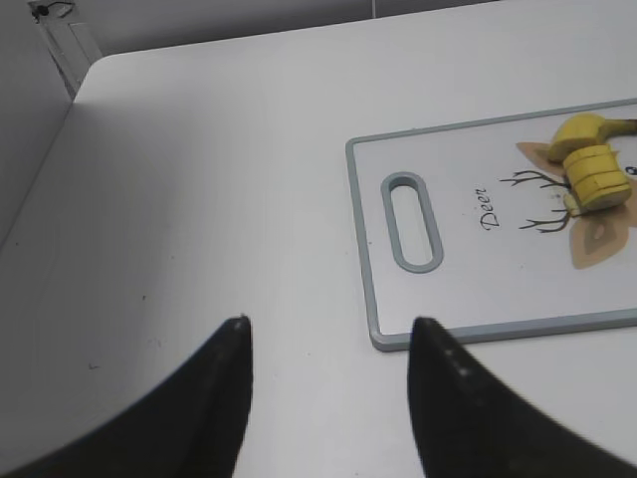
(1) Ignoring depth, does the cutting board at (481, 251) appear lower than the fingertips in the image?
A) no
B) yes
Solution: A
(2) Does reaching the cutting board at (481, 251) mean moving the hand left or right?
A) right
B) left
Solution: A
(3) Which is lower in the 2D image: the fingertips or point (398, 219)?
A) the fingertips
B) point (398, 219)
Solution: A
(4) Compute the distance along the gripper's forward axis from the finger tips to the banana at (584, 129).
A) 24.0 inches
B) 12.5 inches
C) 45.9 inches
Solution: B
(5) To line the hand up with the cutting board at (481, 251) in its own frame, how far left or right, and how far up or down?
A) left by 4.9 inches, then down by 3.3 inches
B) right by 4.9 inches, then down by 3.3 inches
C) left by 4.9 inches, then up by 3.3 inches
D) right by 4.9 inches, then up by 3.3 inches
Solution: B
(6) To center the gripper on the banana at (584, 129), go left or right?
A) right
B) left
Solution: A
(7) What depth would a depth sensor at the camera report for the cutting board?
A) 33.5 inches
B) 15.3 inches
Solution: B
